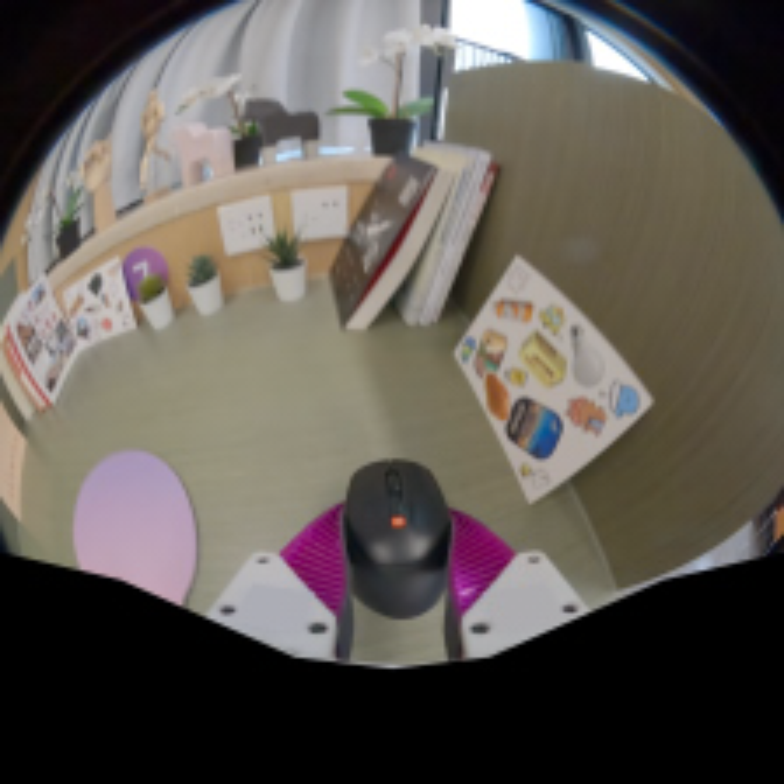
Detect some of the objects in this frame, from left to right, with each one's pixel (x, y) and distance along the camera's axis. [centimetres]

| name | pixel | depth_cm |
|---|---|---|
| small potted succulent | [155, 302] | 37.7 |
| small potted succulent | [204, 281] | 40.9 |
| white wall socket | [246, 225] | 39.5 |
| small potted succulent | [288, 271] | 41.7 |
| white wall socket | [320, 215] | 42.3 |
| book | [390, 208] | 34.5 |
| book | [411, 299] | 40.2 |
| book | [428, 211] | 29.9 |
| book | [439, 295] | 39.6 |
| book | [460, 236] | 33.4 |
| sticker sheet | [547, 383] | 25.9 |

